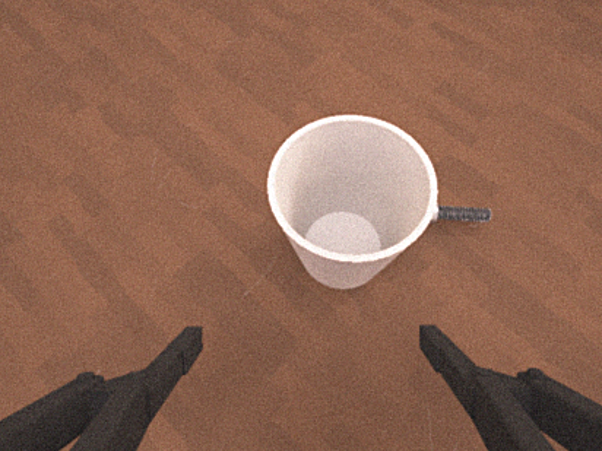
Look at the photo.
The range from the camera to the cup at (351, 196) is 10.0 inches.
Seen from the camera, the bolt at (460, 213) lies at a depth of 10.2 inches.
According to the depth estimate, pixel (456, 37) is 13.4 inches from the camera.
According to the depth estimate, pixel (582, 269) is 9.9 inches from the camera.
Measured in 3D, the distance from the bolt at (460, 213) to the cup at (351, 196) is 2.9 inches.
